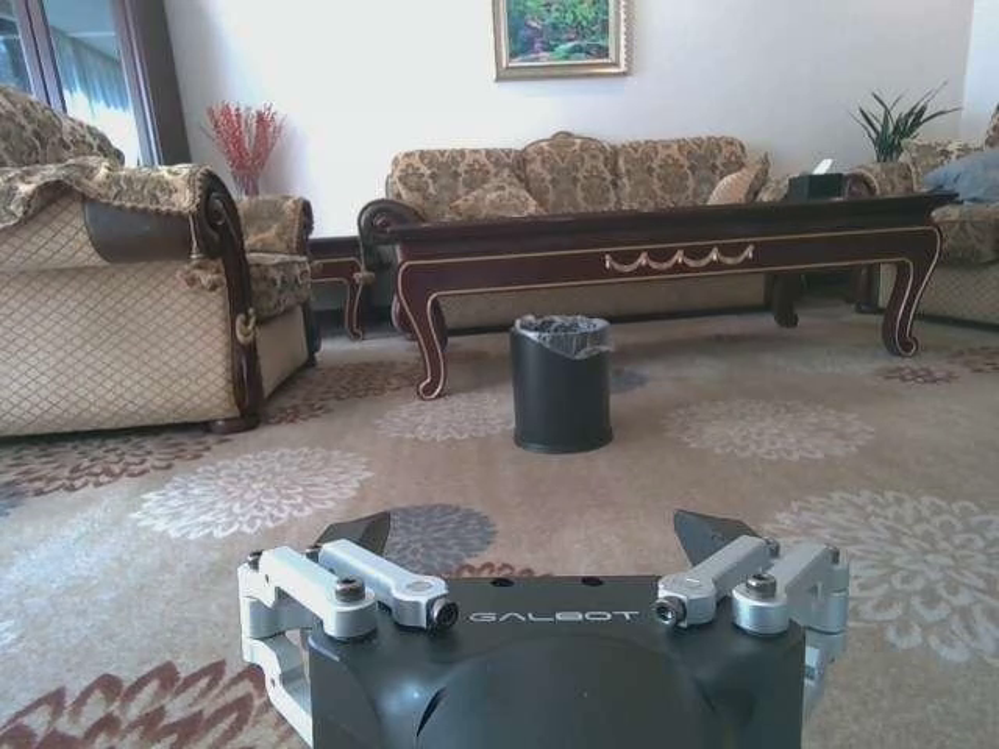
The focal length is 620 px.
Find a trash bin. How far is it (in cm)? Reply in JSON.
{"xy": [559, 354], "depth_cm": 126.7}
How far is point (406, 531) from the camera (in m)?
1.012
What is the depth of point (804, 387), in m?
1.689
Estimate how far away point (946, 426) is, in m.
1.325
